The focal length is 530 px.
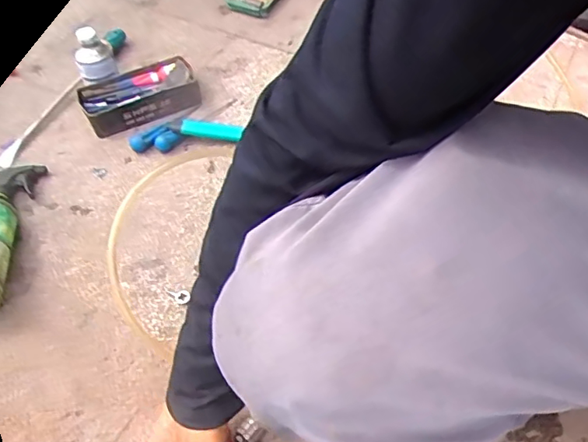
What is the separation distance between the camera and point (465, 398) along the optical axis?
0.934 ft

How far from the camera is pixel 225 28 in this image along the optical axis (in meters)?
1.032

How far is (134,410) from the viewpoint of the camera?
602 mm

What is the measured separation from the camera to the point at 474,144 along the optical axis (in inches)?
12.21

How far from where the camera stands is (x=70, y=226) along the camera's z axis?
759 mm

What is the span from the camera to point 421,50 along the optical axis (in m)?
0.264

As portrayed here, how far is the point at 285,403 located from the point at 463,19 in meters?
0.202

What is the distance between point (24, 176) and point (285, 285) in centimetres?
65.2

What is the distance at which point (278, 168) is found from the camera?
0.347 m

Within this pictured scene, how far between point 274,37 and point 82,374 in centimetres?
70.1

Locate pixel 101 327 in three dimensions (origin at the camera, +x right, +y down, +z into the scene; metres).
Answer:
(-0.239, 0.133, 0.661)

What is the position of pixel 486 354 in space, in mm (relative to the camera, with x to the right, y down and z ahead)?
(99, 69, 274)

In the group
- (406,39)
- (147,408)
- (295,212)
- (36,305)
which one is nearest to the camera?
(406,39)

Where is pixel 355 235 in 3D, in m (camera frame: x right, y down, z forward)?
(0.033, 0.008, 0.285)

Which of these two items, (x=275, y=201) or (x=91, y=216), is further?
(x=91, y=216)

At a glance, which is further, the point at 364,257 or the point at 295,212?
the point at 295,212

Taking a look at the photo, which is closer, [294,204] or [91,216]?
[294,204]

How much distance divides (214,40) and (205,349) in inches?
29.06

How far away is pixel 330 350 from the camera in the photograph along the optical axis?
0.264m

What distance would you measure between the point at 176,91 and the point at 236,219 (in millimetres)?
550

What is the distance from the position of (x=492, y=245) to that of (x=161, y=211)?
22.53 inches

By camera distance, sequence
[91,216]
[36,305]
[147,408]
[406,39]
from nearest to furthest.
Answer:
[406,39] < [147,408] < [36,305] < [91,216]

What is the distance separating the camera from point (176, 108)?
2.941 feet
